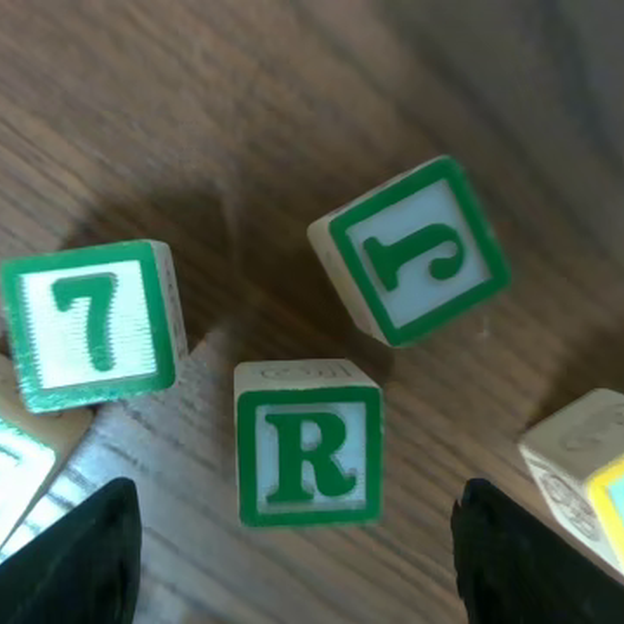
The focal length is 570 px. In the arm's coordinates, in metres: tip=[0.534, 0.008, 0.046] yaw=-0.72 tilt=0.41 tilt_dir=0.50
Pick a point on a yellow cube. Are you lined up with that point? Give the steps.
Yellow cube: pixel (619, 458)
Going straight down, the gripper lands at: (274, 472)
Offset right in the image ≈ 0.076 m
Offset up in the image ≈ 0.000 m
Image right, in the arm's axes = (cos(yaw), sin(yaw)) = (cos(-0.72), sin(-0.72)) = (0.752, -0.659)
Image up, in the arm's axes = (-sin(yaw), cos(yaw)) = (0.659, 0.752)
Move = offset right · image right + offset up · image up = 0.076 · (0.752, -0.659) + 0.000 · (0.659, 0.752) = (0.057, -0.050) m
New position = tip + move = (0.534, 0.008) + (0.057, -0.050) = (0.591, -0.042) m
Length of the move = √(0.057² + (-0.050)²) = 0.076 m
Lined up (within 0.02 m)? 0.076 ≥ 0.02, so no
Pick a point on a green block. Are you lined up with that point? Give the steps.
Green block: pixel (406, 248)
Going straight down, the gripper lands at: (274, 472)
Offset right in the image ≈ 0.026 m
Offset up in the image ≈ 0.045 m
Image right, in the arm's axes = (cos(yaw), sin(yaw)) = (cos(-0.72), sin(-0.72)) = (0.752, -0.659)
Image up, in the arm's axes = (-sin(yaw), cos(yaw)) = (0.659, 0.752)
Move = offset right · image right + offset up · image up = 0.026 · (0.752, -0.659) + 0.045 · (0.659, 0.752) = (0.049, 0.017) m
New position = tip + move = (0.534, 0.008) + (0.049, 0.017) = (0.583, 0.025) m
Length of the move = √(0.049² + 0.017²) = 0.052 m
Lined up (within 0.02 m)? 0.052 ≥ 0.02, so no
